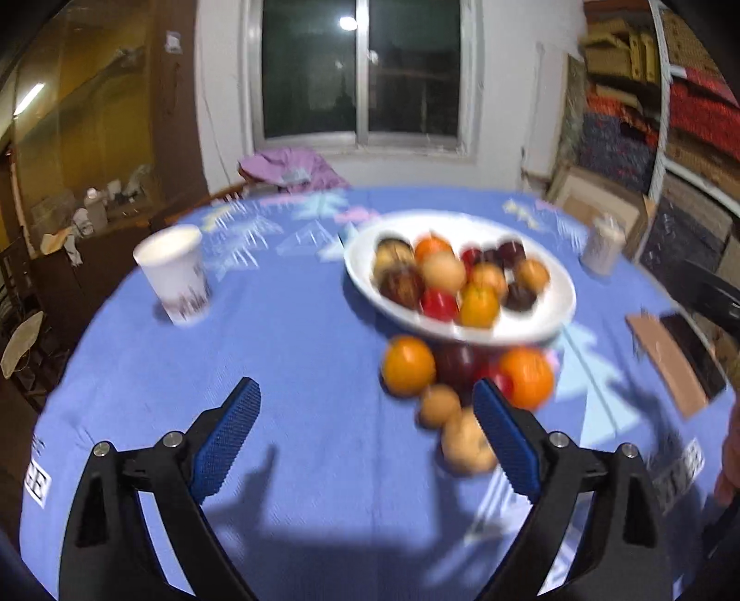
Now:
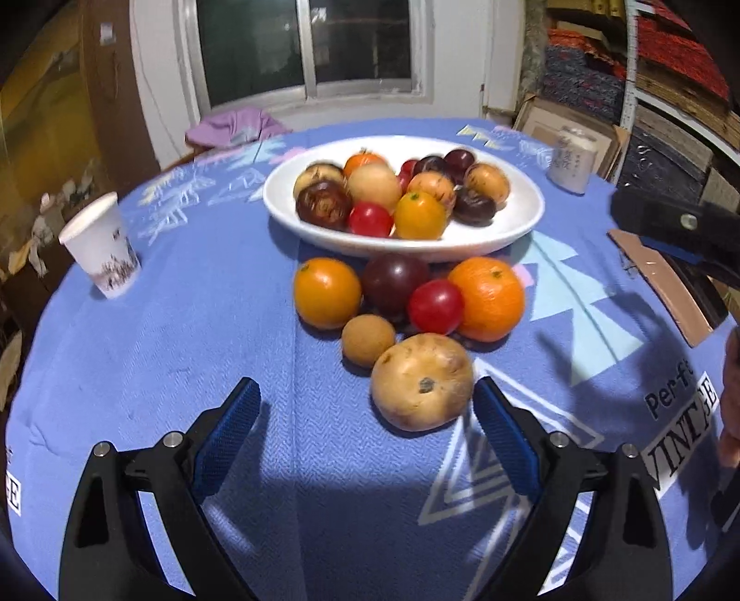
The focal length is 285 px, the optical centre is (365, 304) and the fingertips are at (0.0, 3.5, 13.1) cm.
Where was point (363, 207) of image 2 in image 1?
[434, 292]
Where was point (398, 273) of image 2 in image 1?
[466, 359]
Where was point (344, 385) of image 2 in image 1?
[419, 439]
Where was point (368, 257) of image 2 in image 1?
[438, 338]
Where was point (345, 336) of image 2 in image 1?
[424, 404]
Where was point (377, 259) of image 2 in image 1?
[450, 345]
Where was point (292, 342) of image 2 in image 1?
[375, 402]
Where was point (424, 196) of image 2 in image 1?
[486, 291]
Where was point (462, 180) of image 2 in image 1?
[510, 268]
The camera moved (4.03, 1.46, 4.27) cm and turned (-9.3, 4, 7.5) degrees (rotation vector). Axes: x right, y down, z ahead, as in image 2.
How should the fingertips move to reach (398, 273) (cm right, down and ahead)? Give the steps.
Match in image 1: (466, 359)
Lens distortion: too large to triangulate
Estimated depth ≈ 14.5 cm
Right of the camera = (x - centre x) · depth / focal length = (398 - 365) · 14.5 / 285 = 1.7 cm
Down from the camera = (y - centre y) · depth / focal length = (273 - 304) · 14.5 / 285 = -1.6 cm
Offset = (right, down, depth) - fingertips = (1.7, -1.6, 14.5) - (0.0, 3.5, 13.1) = (1.7, -5.1, 1.4) cm
Would the fingertips close on that exact spot? no
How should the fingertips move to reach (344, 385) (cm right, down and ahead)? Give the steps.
Match in image 1: (419, 439)
Lens distortion: too large to triangulate
Estimated depth ≈ 14.1 cm
Right of the camera = (x - centre x) · depth / focal length = (344 - 365) · 14.1 / 285 = -1.0 cm
Down from the camera = (y - centre y) · depth / focal length = (385 - 304) · 14.1 / 285 = 4.0 cm
Offset = (right, down, depth) - fingertips = (-1.0, 4.0, 14.1) - (0.0, 3.5, 13.1) = (-1.0, 0.5, 1.0) cm
Would the fingertips close on that exact spot? maybe
